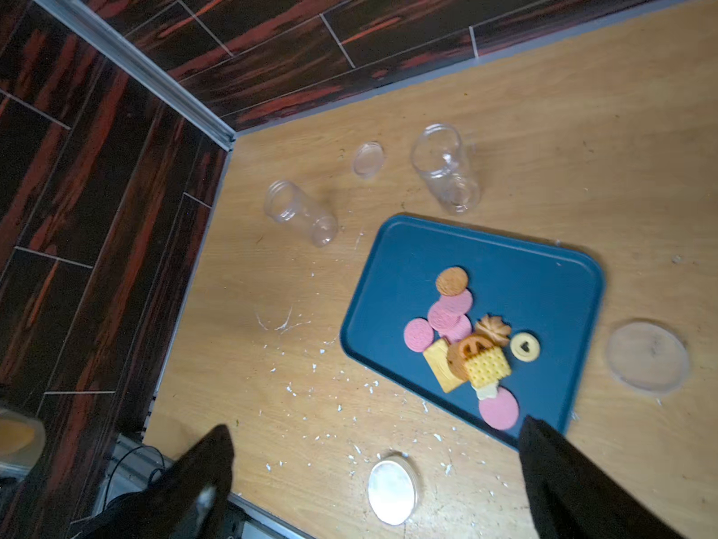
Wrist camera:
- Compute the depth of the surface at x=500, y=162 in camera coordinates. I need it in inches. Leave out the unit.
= 16.9
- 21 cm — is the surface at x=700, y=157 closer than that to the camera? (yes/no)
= No
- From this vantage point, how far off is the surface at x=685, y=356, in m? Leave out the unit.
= 0.273
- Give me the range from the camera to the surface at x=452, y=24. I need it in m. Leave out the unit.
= 0.475
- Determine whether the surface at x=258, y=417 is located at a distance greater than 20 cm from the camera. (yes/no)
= Yes
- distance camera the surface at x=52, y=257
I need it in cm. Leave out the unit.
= 60.1
